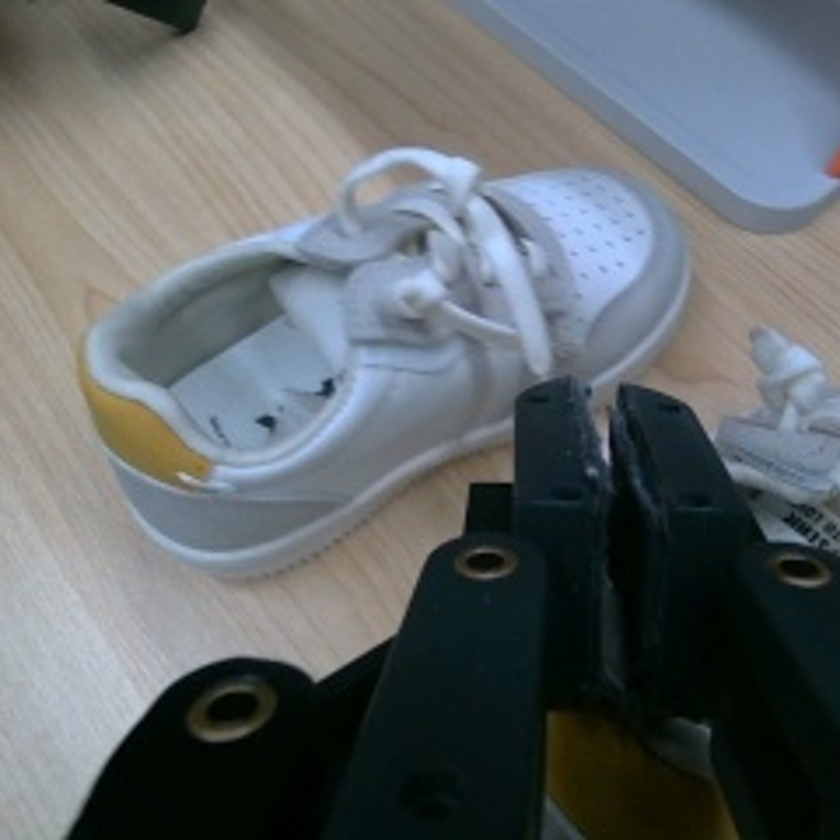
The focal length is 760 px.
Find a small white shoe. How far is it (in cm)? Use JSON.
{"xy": [446, 278], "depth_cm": 15.3}
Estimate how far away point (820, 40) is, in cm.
28.0
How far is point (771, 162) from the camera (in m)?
0.251
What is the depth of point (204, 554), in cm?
17.5
